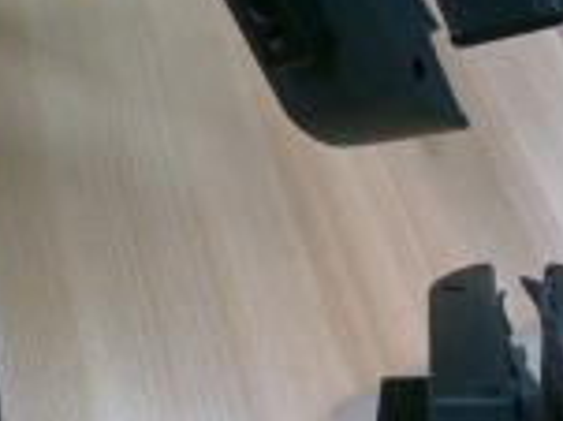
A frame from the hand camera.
**Question:** How far away from the viewer does point (281, 288) sit? Tell me briefly.
**Answer:** Point (281, 288) sits about 210 mm away.

**Question:** What's the range from the camera to point (296, 46)? Tell me briefly.
**Answer:** Close to 103 mm.

**Question:** How far is point (300, 285) from where the picture was taken? Tell me briefly.
**Answer:** 210 mm, roughly.

